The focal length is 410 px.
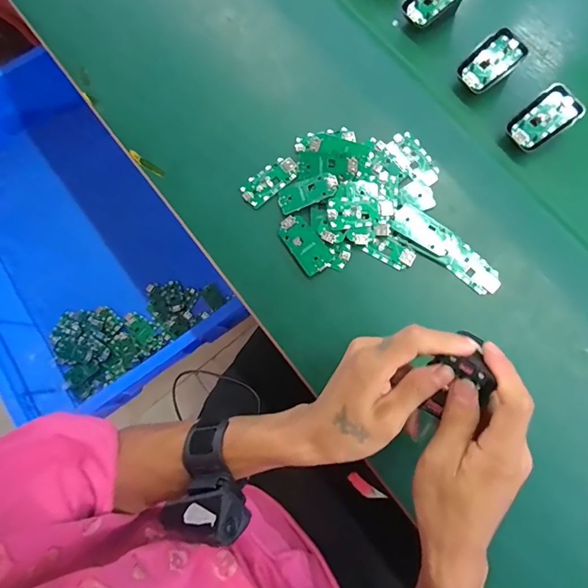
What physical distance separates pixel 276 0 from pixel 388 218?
315mm

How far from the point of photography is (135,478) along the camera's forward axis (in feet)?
1.167

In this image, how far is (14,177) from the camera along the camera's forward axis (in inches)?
34.57

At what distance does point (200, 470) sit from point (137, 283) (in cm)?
68.8

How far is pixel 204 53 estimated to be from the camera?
467 millimetres

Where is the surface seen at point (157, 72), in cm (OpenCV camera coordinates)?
(-15.8, -26.4, 47.8)

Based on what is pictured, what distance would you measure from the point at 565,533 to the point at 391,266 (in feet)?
0.936

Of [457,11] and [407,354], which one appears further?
[457,11]

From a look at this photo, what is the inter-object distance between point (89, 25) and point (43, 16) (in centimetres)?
6.7

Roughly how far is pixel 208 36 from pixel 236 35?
0.105 feet

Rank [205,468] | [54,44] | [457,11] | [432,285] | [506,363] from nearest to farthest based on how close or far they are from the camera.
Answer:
[506,363], [205,468], [432,285], [457,11], [54,44]

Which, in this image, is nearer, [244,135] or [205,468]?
[205,468]

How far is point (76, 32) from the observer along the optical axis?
1.568 feet

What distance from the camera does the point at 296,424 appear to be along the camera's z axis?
0.313 m

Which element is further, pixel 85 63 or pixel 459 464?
pixel 85 63

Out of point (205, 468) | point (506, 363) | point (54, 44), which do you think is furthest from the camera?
point (54, 44)

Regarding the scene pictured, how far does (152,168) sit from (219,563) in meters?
0.400

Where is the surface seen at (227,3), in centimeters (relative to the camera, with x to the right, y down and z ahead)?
(-7.9, -35.3, 47.4)

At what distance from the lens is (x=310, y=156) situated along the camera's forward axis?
424mm

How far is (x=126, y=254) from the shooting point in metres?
0.909

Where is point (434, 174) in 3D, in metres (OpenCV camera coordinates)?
(0.148, -0.125, 0.402)

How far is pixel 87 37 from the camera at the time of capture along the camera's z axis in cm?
47.5

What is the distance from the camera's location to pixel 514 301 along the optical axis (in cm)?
38.3
